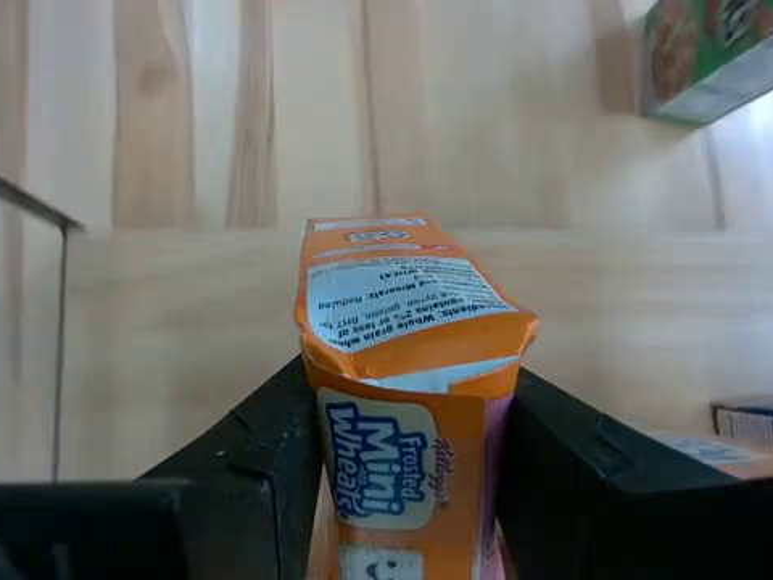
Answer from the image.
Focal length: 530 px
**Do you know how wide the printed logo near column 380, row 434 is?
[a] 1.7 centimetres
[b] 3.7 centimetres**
a

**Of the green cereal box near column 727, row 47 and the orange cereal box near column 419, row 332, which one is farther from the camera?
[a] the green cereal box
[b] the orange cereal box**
a

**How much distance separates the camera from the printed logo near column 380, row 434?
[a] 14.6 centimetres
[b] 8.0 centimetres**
b

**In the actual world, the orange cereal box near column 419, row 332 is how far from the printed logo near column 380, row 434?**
1.7 centimetres

